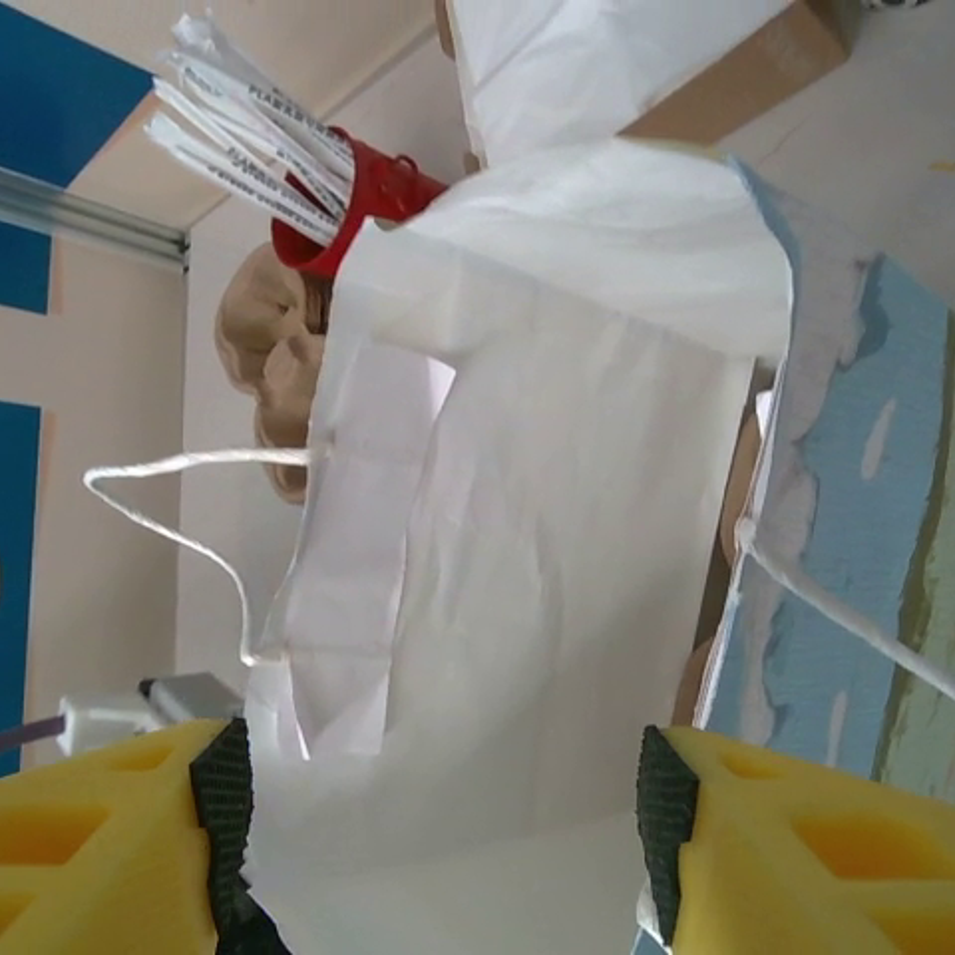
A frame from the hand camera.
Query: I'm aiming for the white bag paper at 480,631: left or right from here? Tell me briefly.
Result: Easy: right.
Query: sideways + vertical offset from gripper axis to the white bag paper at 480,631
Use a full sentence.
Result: The gripper should go 1.4 cm to the right and 10.4 cm down.
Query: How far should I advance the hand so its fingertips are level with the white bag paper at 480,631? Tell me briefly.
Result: I'd say 15.8 cm.
